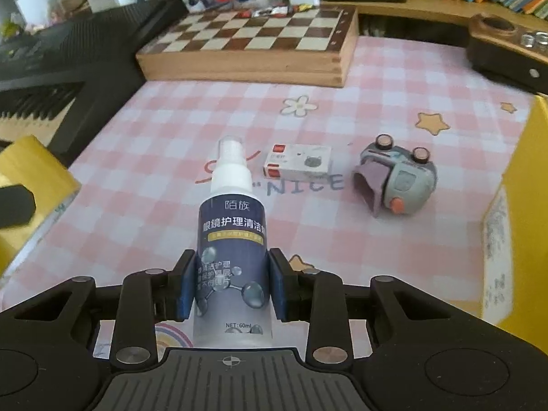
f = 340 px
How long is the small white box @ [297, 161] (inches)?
2.1in
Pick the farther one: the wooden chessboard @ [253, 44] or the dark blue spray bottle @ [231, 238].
The wooden chessboard
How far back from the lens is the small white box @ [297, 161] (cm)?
27.5cm
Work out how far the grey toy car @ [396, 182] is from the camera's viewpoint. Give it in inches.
8.4in
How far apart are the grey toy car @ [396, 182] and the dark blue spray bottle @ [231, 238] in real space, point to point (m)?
0.146m
